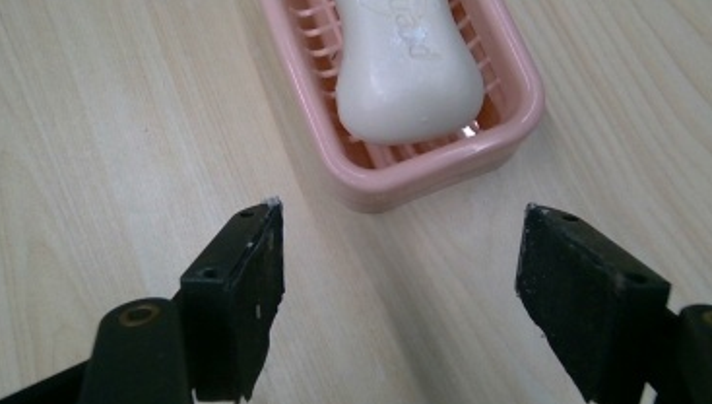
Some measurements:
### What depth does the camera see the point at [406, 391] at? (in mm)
about 164 millimeters

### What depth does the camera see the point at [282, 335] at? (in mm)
about 168 millimeters

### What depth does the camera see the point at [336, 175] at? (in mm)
about 145 millimeters

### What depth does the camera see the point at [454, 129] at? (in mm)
about 144 millimeters

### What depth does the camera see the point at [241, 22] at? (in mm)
about 192 millimeters

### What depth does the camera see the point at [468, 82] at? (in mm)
about 138 millimeters

